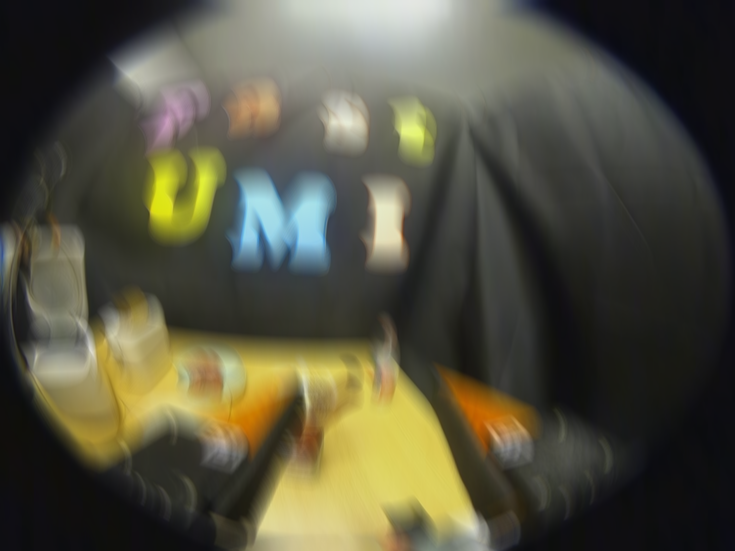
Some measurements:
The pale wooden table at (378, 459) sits 33.7 centimeters from the camera.
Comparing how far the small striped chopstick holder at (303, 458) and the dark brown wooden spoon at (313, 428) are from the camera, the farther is the dark brown wooden spoon.
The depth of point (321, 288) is 86.5 centimeters.
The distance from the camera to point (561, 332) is 53.8 centimeters.
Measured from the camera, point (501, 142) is 78.1 centimeters away.
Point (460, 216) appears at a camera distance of 90.7 centimeters.
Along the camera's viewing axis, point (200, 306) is 75.6 centimeters out.
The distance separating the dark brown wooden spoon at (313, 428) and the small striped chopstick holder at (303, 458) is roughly 6.3 centimeters.
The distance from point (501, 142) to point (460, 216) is 43.9 centimeters.
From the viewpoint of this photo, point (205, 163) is 70.1 centimeters away.
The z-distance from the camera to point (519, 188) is 71.7 centimeters.
